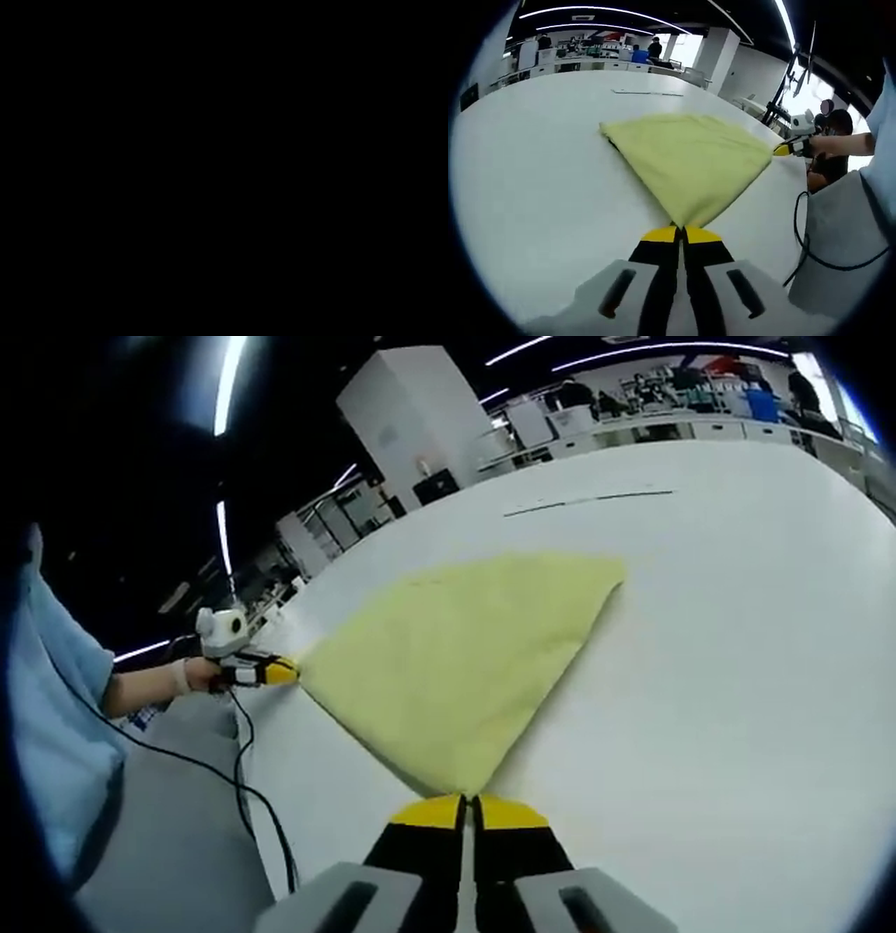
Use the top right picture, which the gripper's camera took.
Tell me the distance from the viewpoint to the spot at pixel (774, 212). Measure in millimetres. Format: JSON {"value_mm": 185}
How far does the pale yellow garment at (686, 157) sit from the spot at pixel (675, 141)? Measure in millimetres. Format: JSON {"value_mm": 41}
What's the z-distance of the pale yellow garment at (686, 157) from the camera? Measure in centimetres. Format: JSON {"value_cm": 20.3}
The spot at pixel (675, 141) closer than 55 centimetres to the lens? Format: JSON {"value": true}
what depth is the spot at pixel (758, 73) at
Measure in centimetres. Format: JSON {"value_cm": 372.0}
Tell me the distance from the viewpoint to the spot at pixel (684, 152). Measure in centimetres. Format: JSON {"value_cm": 21.4}
